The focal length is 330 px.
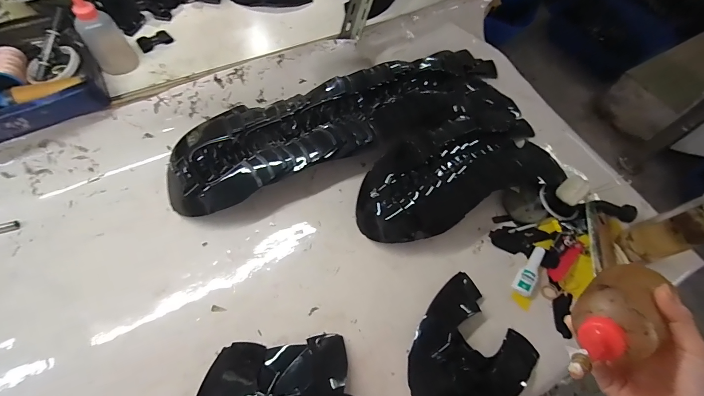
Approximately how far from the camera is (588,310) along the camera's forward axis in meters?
0.272

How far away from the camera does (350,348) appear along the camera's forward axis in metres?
0.515

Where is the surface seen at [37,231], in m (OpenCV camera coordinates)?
(-0.546, 0.059, 0.571)

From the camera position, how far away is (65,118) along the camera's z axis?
558 millimetres

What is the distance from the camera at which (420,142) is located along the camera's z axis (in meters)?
0.608

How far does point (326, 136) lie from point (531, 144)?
426 mm

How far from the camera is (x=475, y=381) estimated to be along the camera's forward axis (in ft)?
1.552

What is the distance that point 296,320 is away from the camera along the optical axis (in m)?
0.530

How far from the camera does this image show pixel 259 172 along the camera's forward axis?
0.563 meters

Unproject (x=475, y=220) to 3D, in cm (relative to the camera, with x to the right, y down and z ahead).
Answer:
(23.5, 4.3, 62.4)

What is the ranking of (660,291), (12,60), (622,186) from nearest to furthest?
1. (660,291)
2. (12,60)
3. (622,186)

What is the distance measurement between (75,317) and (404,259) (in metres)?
0.529

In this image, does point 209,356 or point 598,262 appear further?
point 598,262

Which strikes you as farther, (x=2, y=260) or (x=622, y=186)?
(x=622, y=186)

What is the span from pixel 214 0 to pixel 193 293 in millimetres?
623

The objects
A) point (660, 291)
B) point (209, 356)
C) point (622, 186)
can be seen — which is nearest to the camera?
point (660, 291)

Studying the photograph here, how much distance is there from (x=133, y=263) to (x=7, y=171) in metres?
0.284

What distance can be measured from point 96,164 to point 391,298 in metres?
0.596

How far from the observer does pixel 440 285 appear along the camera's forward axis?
0.564 meters

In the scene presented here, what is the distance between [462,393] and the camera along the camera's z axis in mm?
473

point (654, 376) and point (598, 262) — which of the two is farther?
point (598, 262)

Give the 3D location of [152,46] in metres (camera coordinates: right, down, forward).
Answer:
(-0.397, -0.302, 0.655)

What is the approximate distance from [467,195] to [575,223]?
24.0 centimetres
